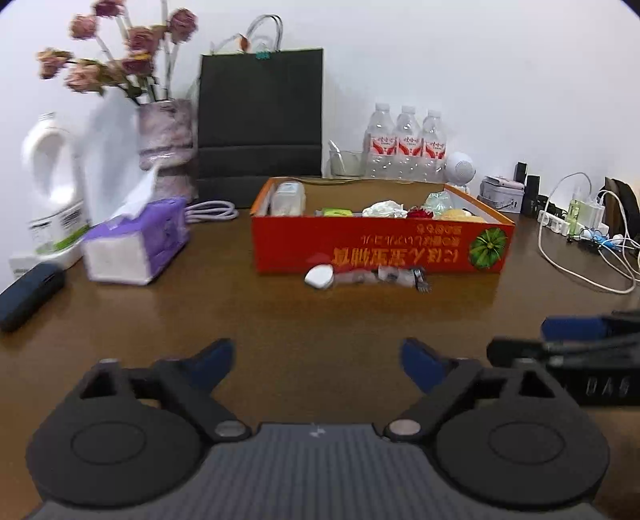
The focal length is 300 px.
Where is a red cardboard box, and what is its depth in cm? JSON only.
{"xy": [380, 249], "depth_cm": 32.9}
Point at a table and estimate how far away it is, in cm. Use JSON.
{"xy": [320, 320], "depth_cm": 26.7}
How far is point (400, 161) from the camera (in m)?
0.628
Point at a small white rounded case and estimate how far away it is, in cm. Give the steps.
Location: (319, 276)
Edge pixels: (304, 277), (334, 277)
Apparent span = 334 - 304 = 30 px
Physical span ~ 3.2 cm
Depth = focal length * physical span / apparent span = 300 * 3.2 / 30 = 32.0 cm
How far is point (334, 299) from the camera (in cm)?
29.8
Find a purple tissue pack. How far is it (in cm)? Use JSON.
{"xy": [138, 243], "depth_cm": 28.4}
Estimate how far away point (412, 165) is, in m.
0.634
